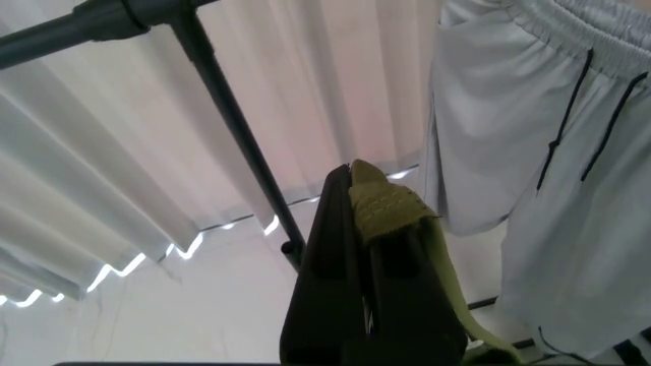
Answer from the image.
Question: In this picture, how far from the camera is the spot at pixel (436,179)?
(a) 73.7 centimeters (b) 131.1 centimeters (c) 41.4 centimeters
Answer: (a)

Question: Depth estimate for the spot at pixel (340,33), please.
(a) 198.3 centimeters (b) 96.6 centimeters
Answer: (b)

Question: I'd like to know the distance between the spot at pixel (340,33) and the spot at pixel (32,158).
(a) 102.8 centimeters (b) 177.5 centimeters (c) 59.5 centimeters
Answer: (a)

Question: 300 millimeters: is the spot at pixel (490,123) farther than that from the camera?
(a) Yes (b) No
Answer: (a)

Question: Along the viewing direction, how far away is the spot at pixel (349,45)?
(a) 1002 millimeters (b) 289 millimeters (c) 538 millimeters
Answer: (a)

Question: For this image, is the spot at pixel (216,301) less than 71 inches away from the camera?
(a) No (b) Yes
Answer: (b)

